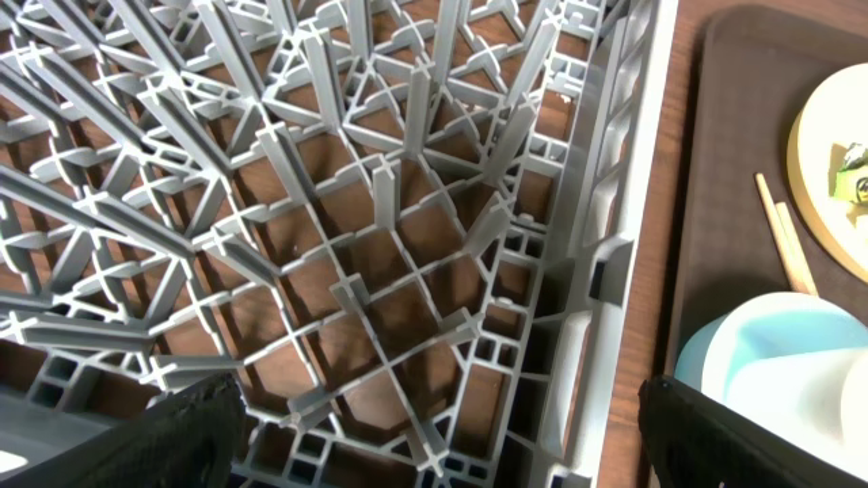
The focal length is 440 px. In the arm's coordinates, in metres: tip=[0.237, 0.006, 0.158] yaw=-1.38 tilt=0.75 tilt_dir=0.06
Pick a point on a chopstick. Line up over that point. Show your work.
Chopstick: at (794, 262)
Going straight down, the gripper lands at: (400, 383)
Error right in the image ≈ 0.262 m
Error up in the image ≈ 0.079 m
Image right, in the arm's axes = (cos(yaw), sin(yaw)) = (cos(-1.38), sin(-1.38)) = (0.190, -0.982)
Image up, in the arm's axes = (-sin(yaw), cos(yaw)) = (0.982, 0.190)
Move = error right · image right + error up · image up = 0.262 · (0.190, -0.982) + 0.079 · (0.982, 0.190) = (0.127, -0.242) m
Goal = tip + move = (0.237, 0.006) + (0.127, -0.242) = (0.364, -0.236) m
Length of the move = √(0.127² + (-0.242)²) = 0.273 m
Lined up already (within 0.02 m)? 0.273 ≥ 0.02, so no
